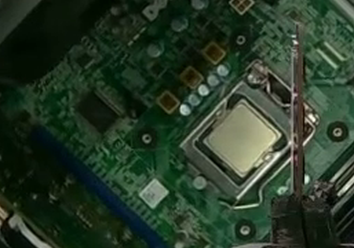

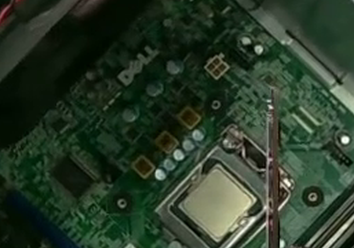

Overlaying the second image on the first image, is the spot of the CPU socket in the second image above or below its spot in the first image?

Below.

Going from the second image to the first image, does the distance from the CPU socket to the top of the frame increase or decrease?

Decrease.

